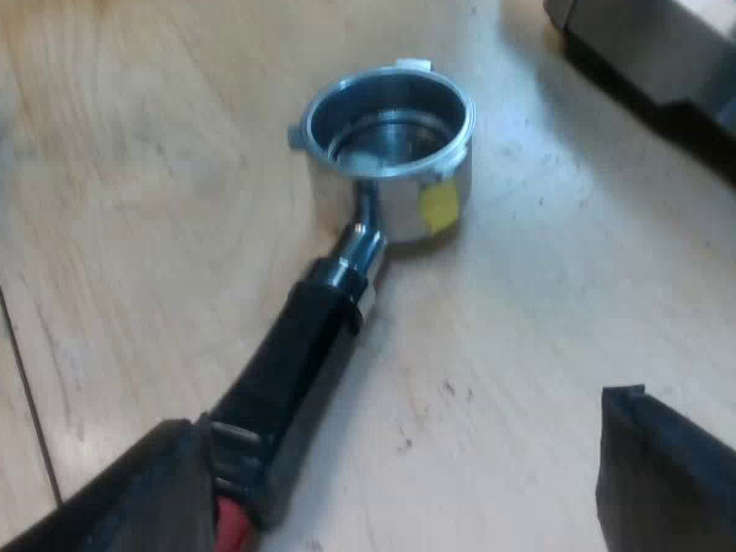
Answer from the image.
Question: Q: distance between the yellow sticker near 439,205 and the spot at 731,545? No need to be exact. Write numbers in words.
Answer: Eighteen centimetres

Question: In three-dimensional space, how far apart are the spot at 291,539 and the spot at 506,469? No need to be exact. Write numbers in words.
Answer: Seven centimetres

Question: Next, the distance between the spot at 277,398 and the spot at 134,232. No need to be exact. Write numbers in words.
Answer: Eleven centimetres

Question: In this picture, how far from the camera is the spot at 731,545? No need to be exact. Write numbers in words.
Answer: Seven centimetres

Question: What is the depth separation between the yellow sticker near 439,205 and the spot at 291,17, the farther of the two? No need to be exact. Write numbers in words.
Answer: Ten centimetres

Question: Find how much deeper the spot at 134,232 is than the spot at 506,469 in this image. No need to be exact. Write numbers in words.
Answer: Seven centimetres

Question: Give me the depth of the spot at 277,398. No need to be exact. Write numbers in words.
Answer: Twenty-one centimetres

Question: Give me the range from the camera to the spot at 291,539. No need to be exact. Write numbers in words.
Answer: Twenty-two centimetres

